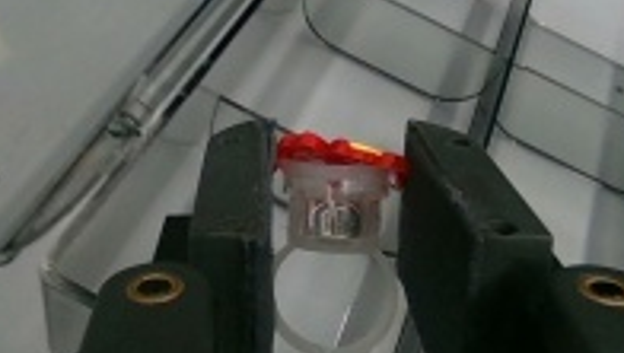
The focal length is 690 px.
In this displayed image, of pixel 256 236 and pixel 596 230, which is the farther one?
pixel 596 230

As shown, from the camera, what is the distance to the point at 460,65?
0.634 feet

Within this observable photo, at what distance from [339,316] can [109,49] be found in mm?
92

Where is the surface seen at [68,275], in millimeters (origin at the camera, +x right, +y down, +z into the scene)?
(-39, 16, 108)

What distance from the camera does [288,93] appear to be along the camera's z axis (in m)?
0.191

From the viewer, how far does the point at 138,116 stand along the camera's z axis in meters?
0.120

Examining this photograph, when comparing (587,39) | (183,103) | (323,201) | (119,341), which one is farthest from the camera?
(587,39)

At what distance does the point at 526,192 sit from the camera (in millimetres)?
196

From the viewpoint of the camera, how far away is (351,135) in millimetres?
189

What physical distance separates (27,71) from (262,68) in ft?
0.203

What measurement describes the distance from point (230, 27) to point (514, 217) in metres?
0.078

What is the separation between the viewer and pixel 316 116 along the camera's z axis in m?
0.190

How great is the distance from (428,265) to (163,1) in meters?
0.133

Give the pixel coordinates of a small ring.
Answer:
(335, 214)

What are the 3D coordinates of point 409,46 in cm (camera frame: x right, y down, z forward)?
(2.7, -3.7, 19.4)

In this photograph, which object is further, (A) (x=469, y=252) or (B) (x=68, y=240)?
(B) (x=68, y=240)

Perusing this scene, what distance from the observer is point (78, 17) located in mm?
184

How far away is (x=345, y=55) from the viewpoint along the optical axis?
0.205 metres
